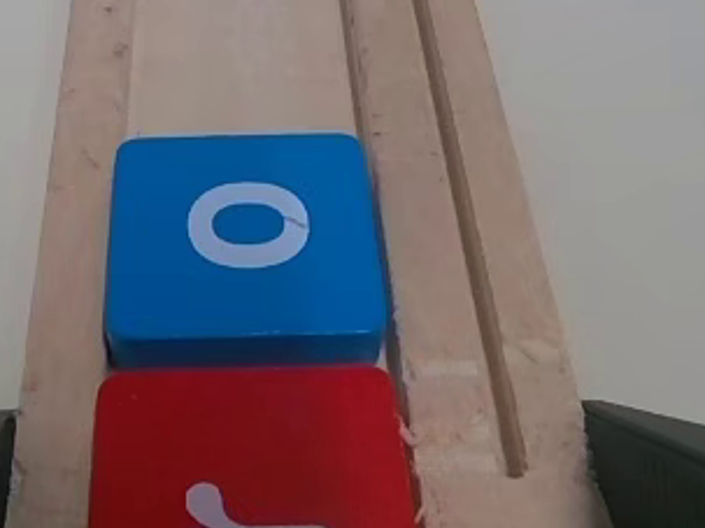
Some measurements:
- Is the blue block small enough across to fit a 0.5 inches opening?
A. Yes B. No
- B. No
- What's the distance to the blue block from the camera position?
A. 2.8 inches B. 4.3 inches
- B. 4.3 inches
